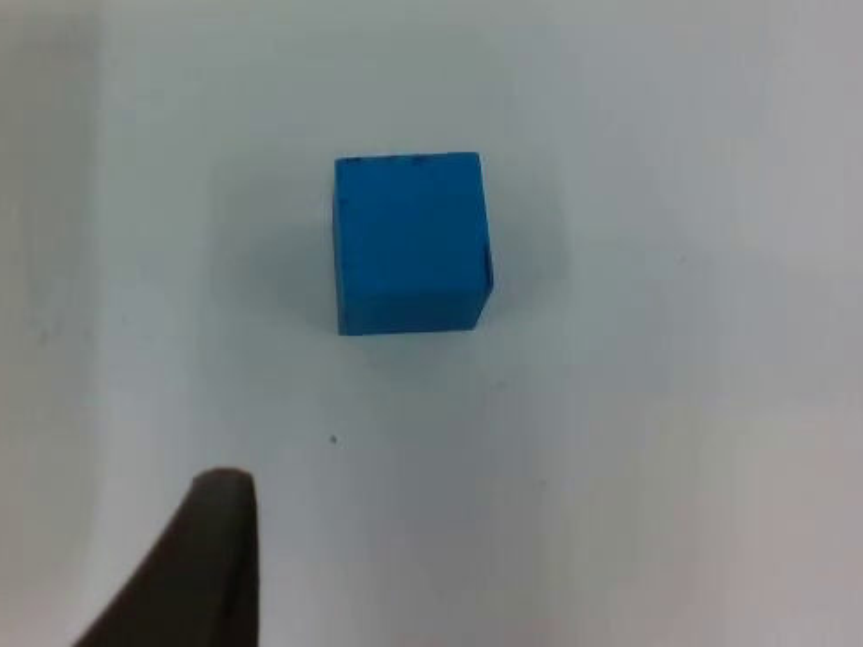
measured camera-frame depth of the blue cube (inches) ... 14
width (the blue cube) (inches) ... 2
